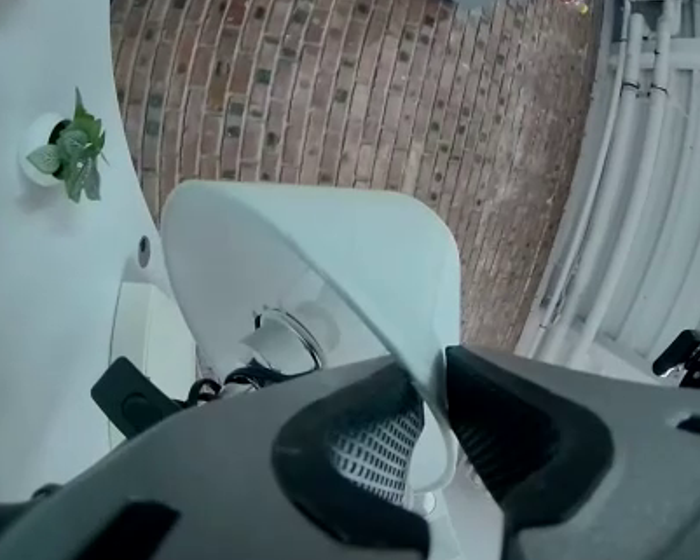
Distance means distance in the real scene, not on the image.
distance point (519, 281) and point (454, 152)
93.8 cm.
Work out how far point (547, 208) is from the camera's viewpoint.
115.3 cm.
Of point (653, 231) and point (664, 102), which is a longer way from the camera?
Point (653, 231).
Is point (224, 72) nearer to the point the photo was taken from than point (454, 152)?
Yep.
